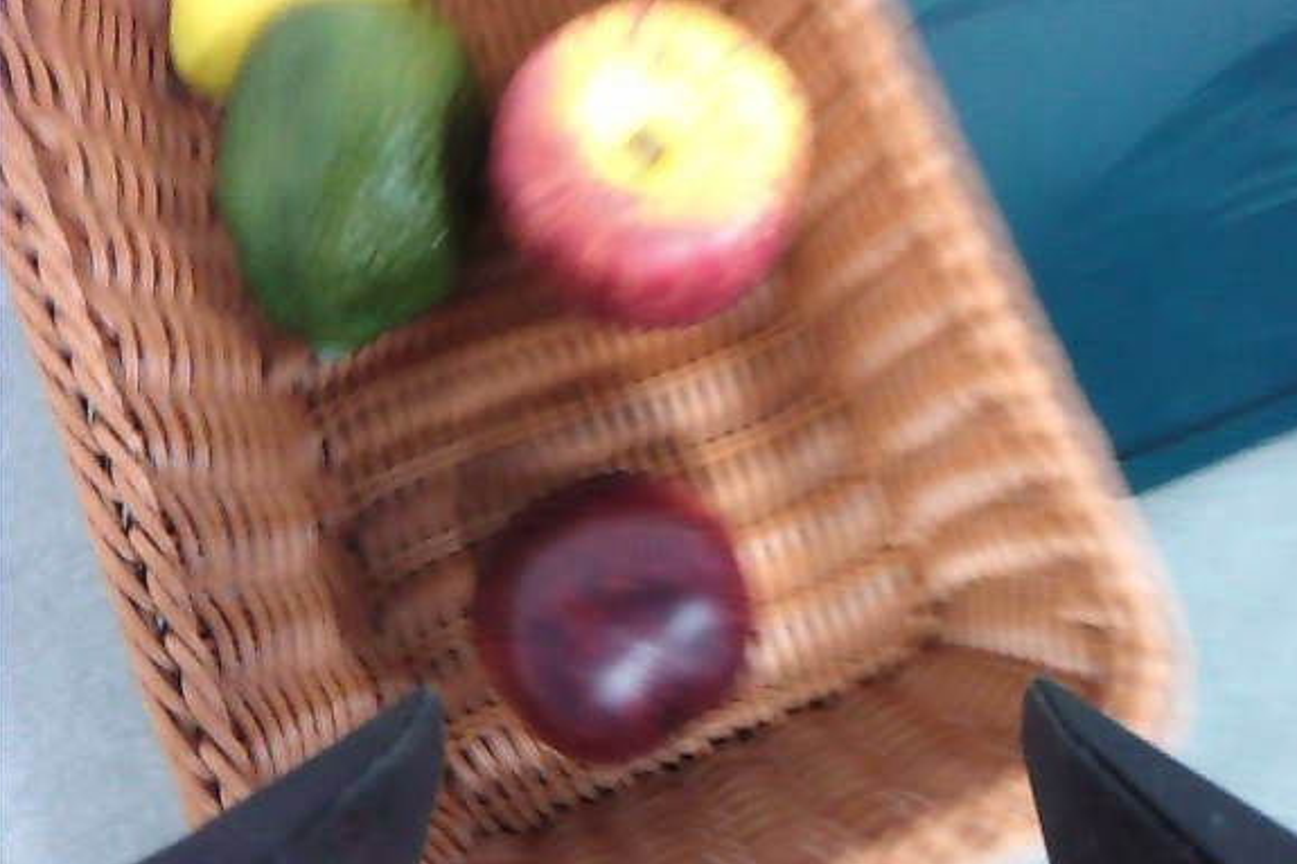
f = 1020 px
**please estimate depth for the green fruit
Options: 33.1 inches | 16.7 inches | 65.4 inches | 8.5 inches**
8.5 inches

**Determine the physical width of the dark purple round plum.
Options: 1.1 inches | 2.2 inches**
2.2 inches

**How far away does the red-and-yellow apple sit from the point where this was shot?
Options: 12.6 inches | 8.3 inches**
8.3 inches

